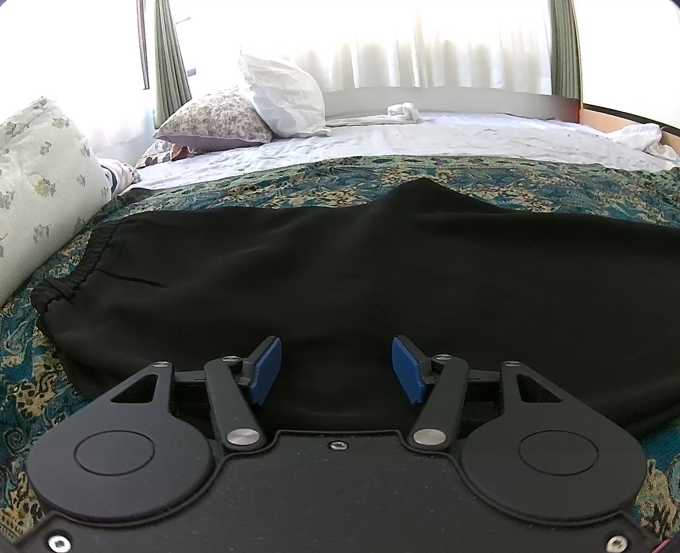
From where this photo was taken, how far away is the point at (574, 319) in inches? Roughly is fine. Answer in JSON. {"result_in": 6}
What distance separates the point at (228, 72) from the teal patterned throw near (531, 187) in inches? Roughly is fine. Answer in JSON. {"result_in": 64}
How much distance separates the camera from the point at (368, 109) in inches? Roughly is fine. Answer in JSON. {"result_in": 58}
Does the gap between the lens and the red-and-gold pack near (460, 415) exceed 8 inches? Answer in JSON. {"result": null}
